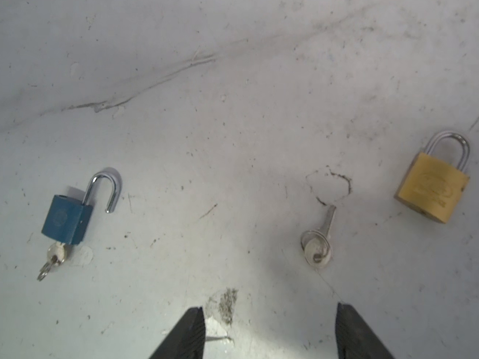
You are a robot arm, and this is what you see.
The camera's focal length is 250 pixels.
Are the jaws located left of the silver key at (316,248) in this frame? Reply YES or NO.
YES.
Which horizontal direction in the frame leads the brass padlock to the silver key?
Left.
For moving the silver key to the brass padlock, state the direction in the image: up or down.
Up.
